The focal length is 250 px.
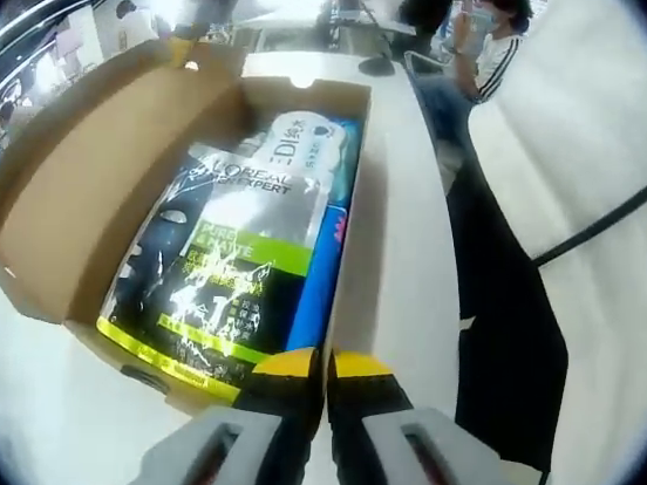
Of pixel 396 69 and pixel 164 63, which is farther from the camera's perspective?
pixel 396 69

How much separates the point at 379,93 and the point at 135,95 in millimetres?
414

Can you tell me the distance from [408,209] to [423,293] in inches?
3.70

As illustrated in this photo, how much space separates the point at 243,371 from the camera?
107 mm

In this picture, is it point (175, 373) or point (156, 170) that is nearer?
point (175, 373)

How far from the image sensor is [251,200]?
0.157 metres

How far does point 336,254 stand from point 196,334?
93 millimetres

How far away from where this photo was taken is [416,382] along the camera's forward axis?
15.9cm

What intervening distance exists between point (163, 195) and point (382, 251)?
0.192 meters

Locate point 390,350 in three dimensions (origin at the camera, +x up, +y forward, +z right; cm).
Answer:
(-8.3, 17.3, 5.2)

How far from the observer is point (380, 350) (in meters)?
0.173

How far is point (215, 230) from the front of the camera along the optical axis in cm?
14.4

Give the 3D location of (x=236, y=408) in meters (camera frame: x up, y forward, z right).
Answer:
(-0.053, 0.062, -0.027)

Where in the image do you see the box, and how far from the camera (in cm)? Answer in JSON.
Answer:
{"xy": [299, 98], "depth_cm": 24.2}

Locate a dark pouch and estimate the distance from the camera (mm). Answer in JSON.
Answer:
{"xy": [223, 264], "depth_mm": 134}

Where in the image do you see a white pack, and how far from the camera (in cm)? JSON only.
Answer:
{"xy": [297, 143], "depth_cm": 20.2}

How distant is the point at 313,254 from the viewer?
0.473 ft

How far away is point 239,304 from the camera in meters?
0.124

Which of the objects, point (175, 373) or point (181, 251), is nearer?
point (175, 373)

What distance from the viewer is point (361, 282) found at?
8.02 inches
